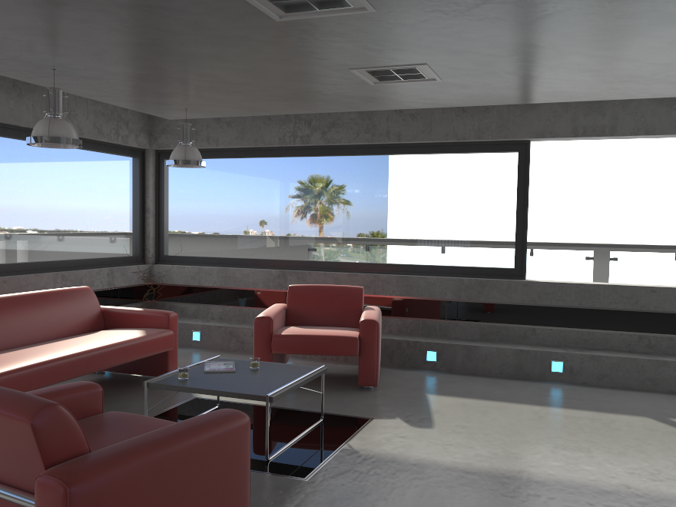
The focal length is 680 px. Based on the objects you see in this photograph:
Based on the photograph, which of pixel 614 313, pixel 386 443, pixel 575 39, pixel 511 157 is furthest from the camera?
pixel 511 157

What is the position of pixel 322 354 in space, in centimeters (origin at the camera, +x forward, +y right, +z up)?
(622, -14, -93)

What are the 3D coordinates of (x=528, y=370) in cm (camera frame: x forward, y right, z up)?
(691, 193, -119)

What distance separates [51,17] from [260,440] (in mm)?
2999

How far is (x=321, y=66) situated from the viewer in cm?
482

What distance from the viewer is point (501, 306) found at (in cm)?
736

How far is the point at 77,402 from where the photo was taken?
3.46m

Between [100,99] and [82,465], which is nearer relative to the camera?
[82,465]

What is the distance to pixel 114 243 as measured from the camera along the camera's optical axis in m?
8.37

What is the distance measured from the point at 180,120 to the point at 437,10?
18.6 ft

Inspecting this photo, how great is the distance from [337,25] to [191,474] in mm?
2497

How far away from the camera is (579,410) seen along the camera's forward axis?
5.76 meters

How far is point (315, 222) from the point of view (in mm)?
8245

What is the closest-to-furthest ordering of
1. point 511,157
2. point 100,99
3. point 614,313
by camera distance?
1. point 100,99
2. point 614,313
3. point 511,157

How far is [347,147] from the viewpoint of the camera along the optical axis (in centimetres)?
800

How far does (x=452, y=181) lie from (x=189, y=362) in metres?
3.54

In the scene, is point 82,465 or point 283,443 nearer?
point 82,465

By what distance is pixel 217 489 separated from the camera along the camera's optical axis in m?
2.90

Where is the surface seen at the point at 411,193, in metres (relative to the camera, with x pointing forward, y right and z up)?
(7.84, 0.84, 0.69)

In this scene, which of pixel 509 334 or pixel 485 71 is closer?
pixel 485 71

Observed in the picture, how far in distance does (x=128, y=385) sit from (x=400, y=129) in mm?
3969

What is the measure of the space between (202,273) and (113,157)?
178 cm

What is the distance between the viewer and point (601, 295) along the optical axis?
7022mm
